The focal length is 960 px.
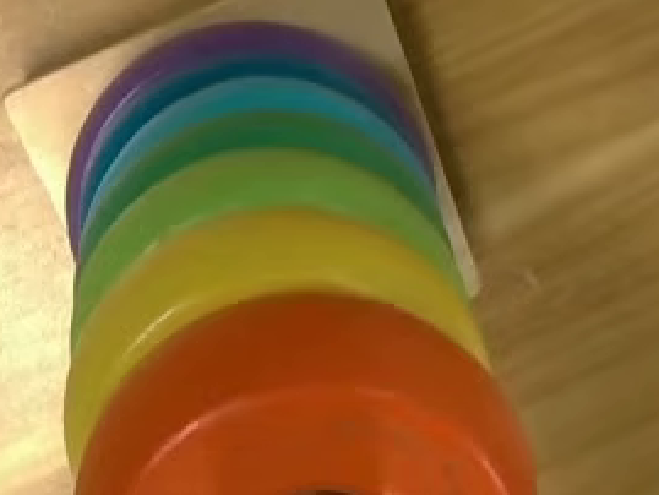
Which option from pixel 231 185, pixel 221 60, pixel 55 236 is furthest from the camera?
pixel 55 236

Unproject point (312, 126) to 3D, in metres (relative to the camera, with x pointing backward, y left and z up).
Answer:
(-0.147, 0.003, 0.018)

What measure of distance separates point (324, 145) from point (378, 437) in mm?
62

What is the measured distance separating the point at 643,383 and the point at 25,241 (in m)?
0.17

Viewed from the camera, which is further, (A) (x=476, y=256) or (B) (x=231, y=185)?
(A) (x=476, y=256)

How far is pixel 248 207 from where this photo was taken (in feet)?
0.38

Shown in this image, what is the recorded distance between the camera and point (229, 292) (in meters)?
0.10

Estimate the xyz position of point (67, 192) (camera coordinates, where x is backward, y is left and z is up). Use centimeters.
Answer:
(-19.8, 5.4, 1.1)

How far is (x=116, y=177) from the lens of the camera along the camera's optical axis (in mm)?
152

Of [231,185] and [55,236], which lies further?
[55,236]

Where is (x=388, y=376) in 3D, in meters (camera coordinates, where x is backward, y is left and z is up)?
(-0.090, -0.006, -0.012)

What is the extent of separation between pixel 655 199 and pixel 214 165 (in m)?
0.16

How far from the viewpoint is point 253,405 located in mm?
87

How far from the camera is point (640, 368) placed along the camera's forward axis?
0.26 meters

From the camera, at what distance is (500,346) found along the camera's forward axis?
25.5 centimetres

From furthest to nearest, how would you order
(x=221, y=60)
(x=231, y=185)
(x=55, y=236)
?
(x=55, y=236) → (x=221, y=60) → (x=231, y=185)

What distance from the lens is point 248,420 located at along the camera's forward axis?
87mm

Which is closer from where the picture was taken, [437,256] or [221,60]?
[437,256]

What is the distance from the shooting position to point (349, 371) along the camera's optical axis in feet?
0.29

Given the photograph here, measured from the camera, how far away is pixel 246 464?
0.09 meters

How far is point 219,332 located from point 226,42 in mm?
106

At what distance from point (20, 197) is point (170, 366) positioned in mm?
153
